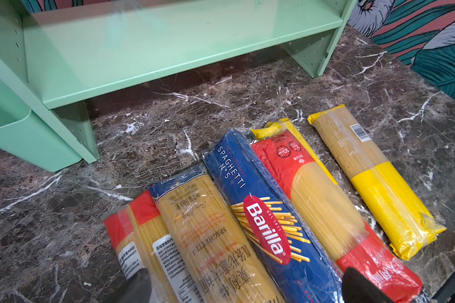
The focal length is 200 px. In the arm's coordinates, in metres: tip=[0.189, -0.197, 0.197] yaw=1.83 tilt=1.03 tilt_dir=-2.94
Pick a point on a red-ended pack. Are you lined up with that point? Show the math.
Red-ended pack: pixel (135, 233)
Where the gripper would land if lowered straight down: (231, 288)
Error right in the picture ~ -0.122 m
Error up in the picture ~ 0.058 m
Picture right, in the arm's axes = (cos(yaw), sin(yaw)) = (cos(1.83), sin(1.83)) = (-0.256, 0.967)
Picture up, in the arm's axes = (-sin(yaw), cos(yaw)) = (-0.967, -0.256)
Move = error right * picture right + error up * picture up = -0.122 * (-0.256, 0.967) + 0.058 * (-0.967, -0.256) = (-0.025, -0.133) m
Goal = tip + move = (0.189, -0.197) + (-0.025, -0.133) = (0.164, -0.330) m
Length of the move = sqrt((-0.025)**2 + (-0.133)**2) = 0.135 m
Lined up (within 0.02 m)? 0.135 >= 0.02, so no
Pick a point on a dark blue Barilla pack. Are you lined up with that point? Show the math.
Dark blue Barilla pack: pixel (267, 227)
Where the gripper would land if lowered straight down: (231, 288)
Error right in the picture ~ 0.039 m
Error up in the picture ~ 0.056 m
Picture right, in the arm's axes = (cos(yaw), sin(yaw)) = (cos(1.83), sin(1.83)) = (-0.256, 0.967)
Picture up, in the arm's axes = (-sin(yaw), cos(yaw)) = (-0.967, -0.256)
Move = error right * picture right + error up * picture up = 0.039 * (-0.256, 0.967) + 0.056 * (-0.967, -0.256) = (-0.064, 0.023) m
Goal = tip + move = (0.189, -0.197) + (-0.064, 0.023) = (0.125, -0.174) m
Length of the move = sqrt((-0.064)**2 + 0.023**2) = 0.068 m
Lined up (within 0.02 m)? 0.068 >= 0.02, so no
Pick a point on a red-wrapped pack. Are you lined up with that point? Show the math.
Red-wrapped pack: pixel (327, 203)
Where the gripper would land if lowered straight down: (231, 288)
Error right in the picture ~ 0.122 m
Error up in the picture ~ 0.088 m
Picture right, in the arm's axes = (cos(yaw), sin(yaw)) = (cos(1.83), sin(1.83)) = (-0.256, 0.967)
Picture up, in the arm's axes = (-sin(yaw), cos(yaw)) = (-0.967, -0.256)
Move = error right * picture right + error up * picture up = 0.122 * (-0.256, 0.967) + 0.088 * (-0.967, -0.256) = (-0.116, 0.095) m
Goal = tip + move = (0.189, -0.197) + (-0.116, 0.095) = (0.073, -0.102) m
Length of the move = sqrt((-0.116)**2 + 0.095**2) = 0.150 m
Lined up (within 0.02 m)? 0.150 >= 0.02, so no
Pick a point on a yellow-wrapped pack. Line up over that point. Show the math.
Yellow-wrapped pack: pixel (378, 185)
Where the gripper would land if lowered straight down: (231, 288)
Error right in the picture ~ 0.235 m
Error up in the picture ~ 0.134 m
Picture right, in the arm's axes = (cos(yaw), sin(yaw)) = (cos(1.83), sin(1.83)) = (-0.256, 0.967)
Picture up, in the arm's axes = (-sin(yaw), cos(yaw)) = (-0.967, -0.256)
Move = error right * picture right + error up * picture up = 0.235 * (-0.256, 0.967) + 0.134 * (-0.967, -0.256) = (-0.190, 0.193) m
Goal = tip + move = (0.189, -0.197) + (-0.190, 0.193) = (-0.001, -0.004) m
Length of the move = sqrt((-0.190)**2 + 0.193**2) = 0.271 m
Lined up before the move (within 0.02 m)? 0.271 >= 0.02, so no
